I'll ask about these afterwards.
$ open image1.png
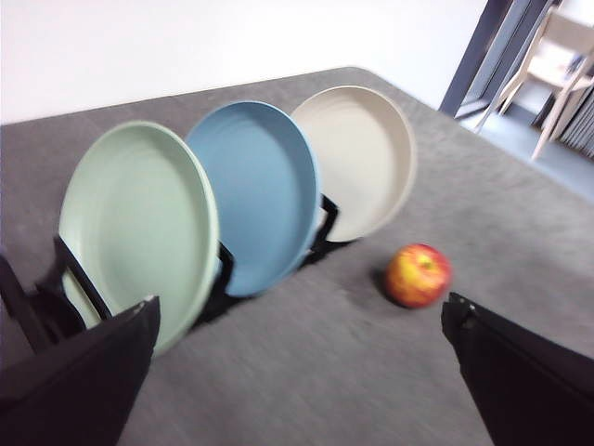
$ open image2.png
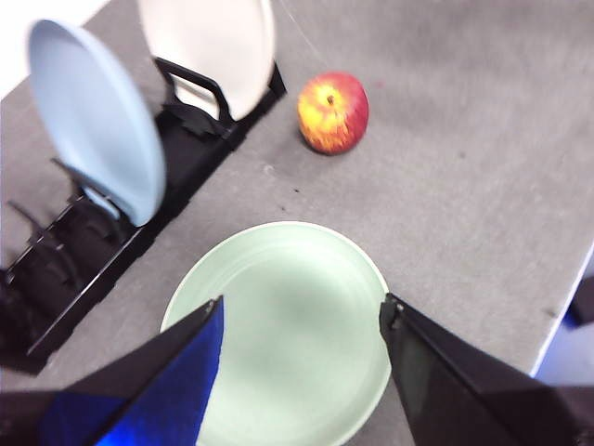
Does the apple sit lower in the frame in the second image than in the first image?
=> no
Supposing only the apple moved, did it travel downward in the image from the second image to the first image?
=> yes
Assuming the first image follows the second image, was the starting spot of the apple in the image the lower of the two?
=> no
